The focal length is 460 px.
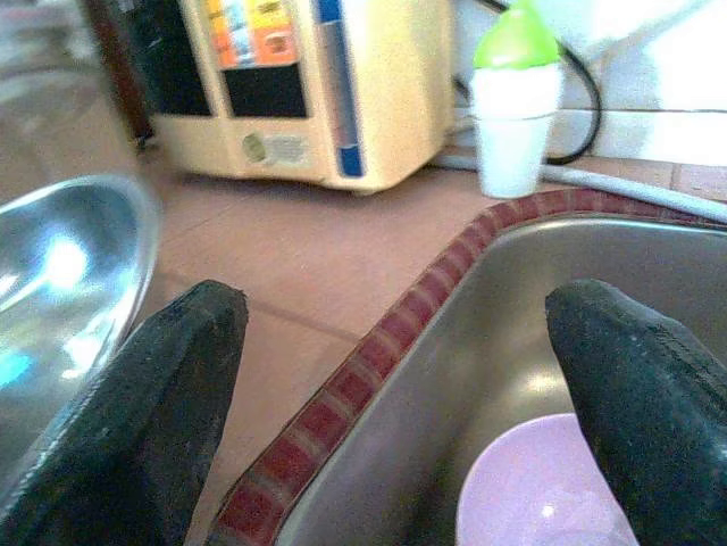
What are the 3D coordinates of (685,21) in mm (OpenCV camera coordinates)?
(206, -157, 291)

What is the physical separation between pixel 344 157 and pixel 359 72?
5.1cm

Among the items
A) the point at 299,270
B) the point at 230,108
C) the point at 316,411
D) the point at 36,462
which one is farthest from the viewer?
the point at 230,108

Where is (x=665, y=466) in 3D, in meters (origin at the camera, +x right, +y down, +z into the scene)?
(0.042, 0.028, 0.063)

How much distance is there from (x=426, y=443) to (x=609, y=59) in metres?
0.29

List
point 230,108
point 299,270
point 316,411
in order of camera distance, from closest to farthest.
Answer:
1. point 316,411
2. point 299,270
3. point 230,108

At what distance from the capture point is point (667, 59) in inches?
11.97

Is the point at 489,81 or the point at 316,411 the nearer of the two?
the point at 316,411

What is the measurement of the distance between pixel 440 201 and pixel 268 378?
0.18 m

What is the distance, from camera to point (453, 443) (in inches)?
10.18

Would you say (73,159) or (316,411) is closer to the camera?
(316,411)

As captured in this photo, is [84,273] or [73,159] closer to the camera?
[84,273]

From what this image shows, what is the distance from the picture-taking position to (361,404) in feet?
0.59

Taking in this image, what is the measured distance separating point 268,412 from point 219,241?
0.517 ft

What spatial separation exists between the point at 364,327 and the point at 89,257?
0.391 ft

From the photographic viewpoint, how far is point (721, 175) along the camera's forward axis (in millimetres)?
297

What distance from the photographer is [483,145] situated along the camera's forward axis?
0.29 m

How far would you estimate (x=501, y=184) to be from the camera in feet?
0.97

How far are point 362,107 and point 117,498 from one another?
243 mm

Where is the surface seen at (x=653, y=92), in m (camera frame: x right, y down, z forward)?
(0.201, -0.121, 0.315)

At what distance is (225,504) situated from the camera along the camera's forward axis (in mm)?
140

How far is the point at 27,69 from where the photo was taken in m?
0.26

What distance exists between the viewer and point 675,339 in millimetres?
69
